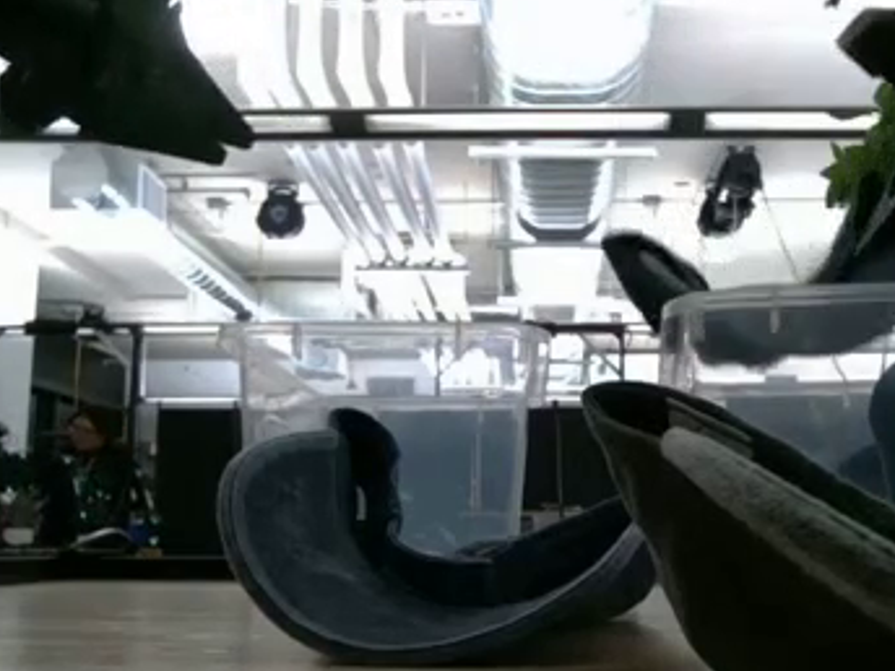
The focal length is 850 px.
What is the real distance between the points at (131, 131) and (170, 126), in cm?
2.2
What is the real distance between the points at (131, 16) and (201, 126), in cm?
8.8
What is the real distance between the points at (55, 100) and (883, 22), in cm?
44.3
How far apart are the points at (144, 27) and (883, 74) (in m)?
0.352
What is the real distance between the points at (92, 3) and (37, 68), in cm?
8.2
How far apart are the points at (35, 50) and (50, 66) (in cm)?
1.0
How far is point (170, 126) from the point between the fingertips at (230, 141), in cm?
3.6
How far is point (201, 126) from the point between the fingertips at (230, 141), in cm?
4.1
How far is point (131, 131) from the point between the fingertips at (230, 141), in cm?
5.4
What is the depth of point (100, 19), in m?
0.372
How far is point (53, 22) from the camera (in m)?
0.414
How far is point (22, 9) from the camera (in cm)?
40.6
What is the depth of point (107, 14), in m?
0.371
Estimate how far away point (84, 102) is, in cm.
47.7
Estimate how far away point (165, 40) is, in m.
0.437
